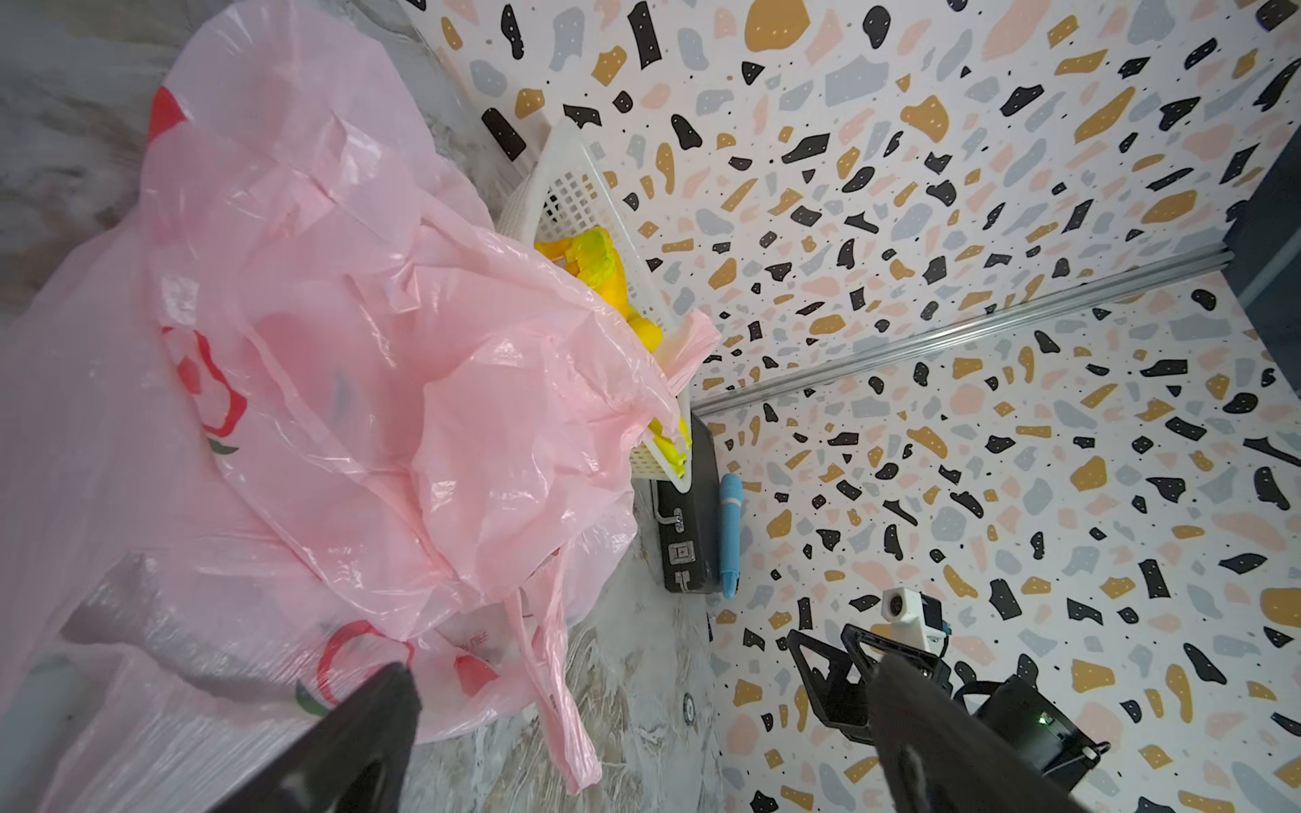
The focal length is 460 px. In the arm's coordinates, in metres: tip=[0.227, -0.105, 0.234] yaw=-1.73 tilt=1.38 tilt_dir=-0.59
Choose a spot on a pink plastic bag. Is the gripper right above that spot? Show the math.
Pink plastic bag: at (282, 534)
Spot straight below the gripper: (116, 727)
Offset right in the picture ~ 0.020 m
Offset up in the picture ~ 0.078 m
Picture right, in the arm's axes = (cos(yaw), sin(yaw)) = (cos(-1.73), sin(-1.73)) = (-0.159, -0.987)
Picture up, in the arm's axes = (-sin(yaw), cos(yaw)) = (0.987, -0.159)
Move = offset right * picture right + offset up * picture up = 0.020 * (-0.159, -0.987) + 0.078 * (0.987, -0.159) = (0.074, -0.032) m
Goal = tip + move = (0.227, -0.105) + (0.074, -0.032) = (0.301, -0.137) m
Length of the move = sqrt(0.074**2 + (-0.032)**2) = 0.081 m
Lined up (within 0.02 m)? 0.081 >= 0.02, so no
